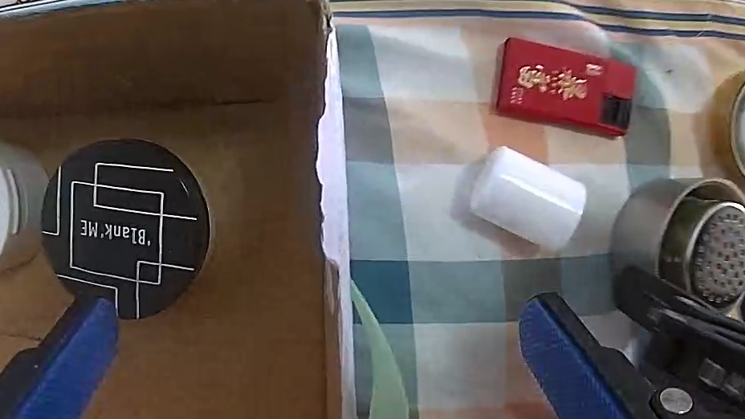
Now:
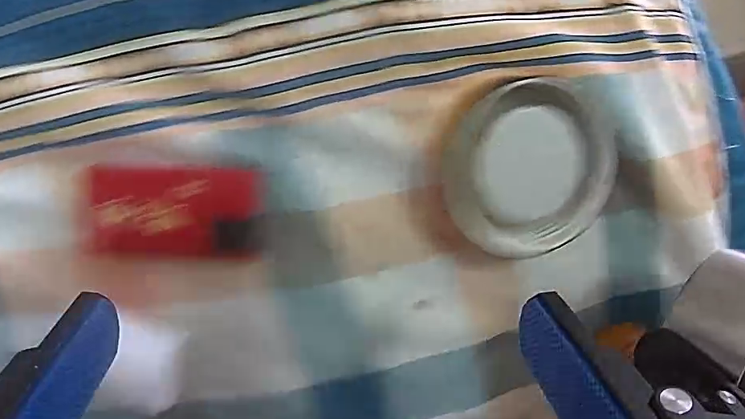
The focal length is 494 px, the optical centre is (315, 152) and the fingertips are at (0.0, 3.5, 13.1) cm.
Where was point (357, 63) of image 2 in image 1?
[689, 13]
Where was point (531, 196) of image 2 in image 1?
out of view
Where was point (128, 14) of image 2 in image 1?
out of view
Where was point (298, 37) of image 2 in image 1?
out of view
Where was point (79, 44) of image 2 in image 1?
out of view
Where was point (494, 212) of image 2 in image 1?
out of view
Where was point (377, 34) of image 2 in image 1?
out of view
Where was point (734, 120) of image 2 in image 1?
out of view
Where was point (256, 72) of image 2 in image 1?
[631, 1]
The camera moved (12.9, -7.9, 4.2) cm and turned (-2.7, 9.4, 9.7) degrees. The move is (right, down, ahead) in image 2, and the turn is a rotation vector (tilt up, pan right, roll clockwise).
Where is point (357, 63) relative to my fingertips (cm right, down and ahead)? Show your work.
Same point in image 1: (689, 13)
Lens distortion: too large to triangulate
Depth ≈ 17.7 cm
Right of the camera = (x − centre x) × depth ÷ focal length = (357 − 315) × 17.7 ÷ 494 = 1.5 cm
Down from the camera = (y − centre y) × depth ÷ focal length = (63 − 152) × 17.7 ÷ 494 = -3.2 cm
Offset = (right, down, depth) − fingertips = (1.5, -3.2, 17.7) − (0.0, 3.5, 13.1) = (1.5, -6.7, 4.6) cm
Is that point where the fingertips would close? no
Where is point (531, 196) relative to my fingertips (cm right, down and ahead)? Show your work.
Same point in image 1: out of view, so can't triangulate
Depth ≈ 18.4 cm
Right of the camera ≈ 8.7 cm
Down from the camera ≈ 1.8 cm
Offset = (right, down, depth) − fingertips = (8.7, 1.8, 18.4) − (0.0, 3.5, 13.1) = (8.7, -1.7, 5.3) cm
Is that point where the fingertips would close? no
